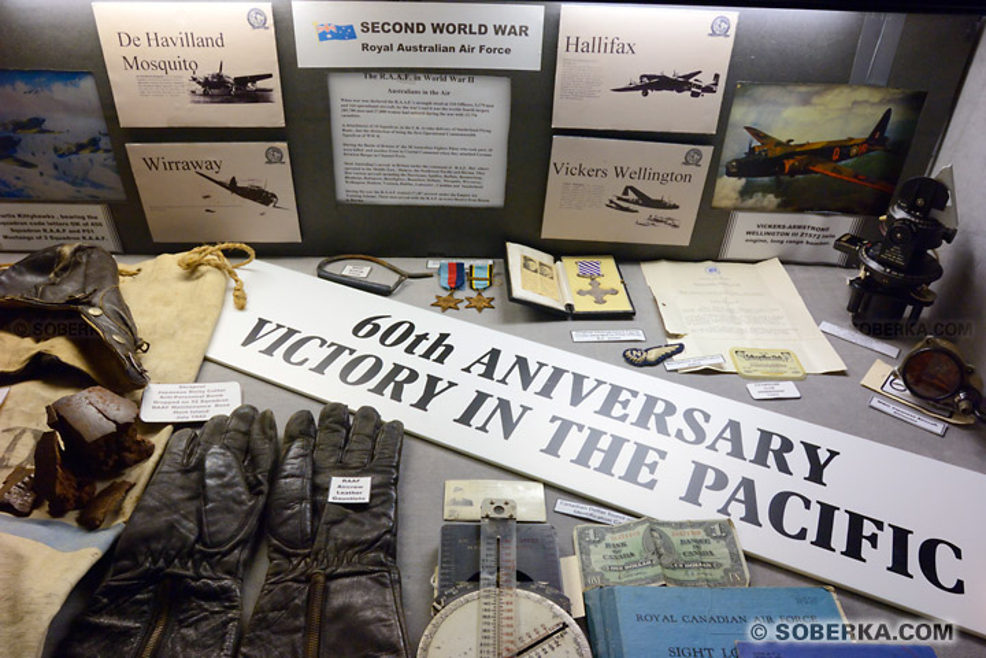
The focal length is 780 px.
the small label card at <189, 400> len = 9 cm
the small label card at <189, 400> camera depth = 74 cm
